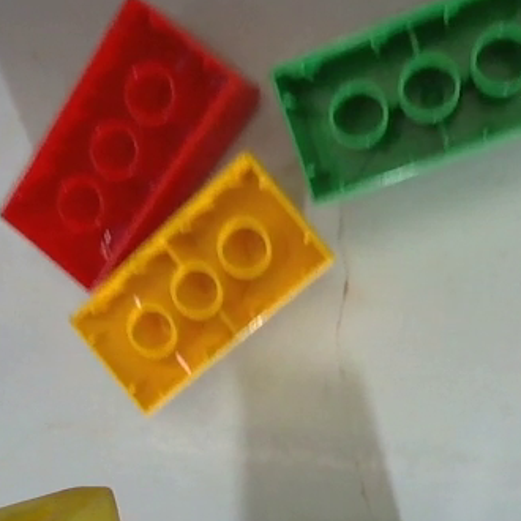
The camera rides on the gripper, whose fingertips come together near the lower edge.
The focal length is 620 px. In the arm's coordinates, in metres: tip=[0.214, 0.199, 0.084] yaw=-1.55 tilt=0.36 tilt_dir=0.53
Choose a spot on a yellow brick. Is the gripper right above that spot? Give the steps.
Yellow brick: at (201, 280)
Going straight down, the gripper lands at: (397, 384)
Error right in the picture: about -0.045 m
Error up in the picture: about 0.029 m
Picture right, in the arm's axes = (cos(yaw), sin(yaw)) = (cos(-1.55), sin(-1.55)) = (0.021, -1.000)
Picture up, in the arm's axes = (-sin(yaw), cos(yaw)) = (1.000, 0.021)
Move = error right * picture right + error up * picture up = -0.045 * (0.021, -1.000) + 0.029 * (1.000, 0.021) = (0.028, 0.046) m
Target = tip + move = (0.214, 0.199) + (0.028, 0.046) = (0.242, 0.245) m
Length of the move = sqrt(0.028^2 + 0.046^2) = 0.054 m
Lined up (within 0.02 m)? 0.054 >= 0.02, so no
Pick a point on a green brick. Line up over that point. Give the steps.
Green brick: at (434, 78)
Going straight down, the gripper lands at: (397, 384)
Error right in the picture: about 0.009 m
Error up in the picture: about 0.074 m
Picture right, in the arm's axes = (cos(yaw), sin(yaw)) = (cos(-1.55), sin(-1.55)) = (0.021, -1.000)
Picture up, in the arm's axes = (-sin(yaw), cos(yaw)) = (1.000, 0.021)
Move = error right * picture right + error up * picture up = 0.009 * (0.021, -1.000) + 0.074 * (1.000, 0.021) = (0.074, -0.007) m
Target = tip + move = (0.214, 0.199) + (0.074, -0.007) = (0.288, 0.192) m
Length of the move = sqrt(0.074^2 + (-0.007)^2) = 0.074 m
Lined up already (within 0.02 m)? 0.074 >= 0.02, so no
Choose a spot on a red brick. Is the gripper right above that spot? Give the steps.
Red brick: at (130, 157)
Going straight down, the gripper lands at: (397, 384)
Error right in the picture: about -0.063 m
Error up in the picture: about 0.058 m
Picture right, in the arm's axes = (cos(yaw), sin(yaw)) = (cos(-1.55), sin(-1.55)) = (0.021, -1.000)
Picture up, in the arm's axes = (-sin(yaw), cos(yaw)) = (1.000, 0.021)
Move = error right * picture right + error up * picture up = -0.063 * (0.021, -1.000) + 0.058 * (1.000, 0.021) = (0.057, 0.064) m
Target = tip + move = (0.214, 0.199) + (0.057, 0.064) = (0.271, 0.263) m
Length of the move = sqrt(0.057^2 + 0.064^2) = 0.086 m
Lined up (within 0.02 m)? 0.086 >= 0.02, so no
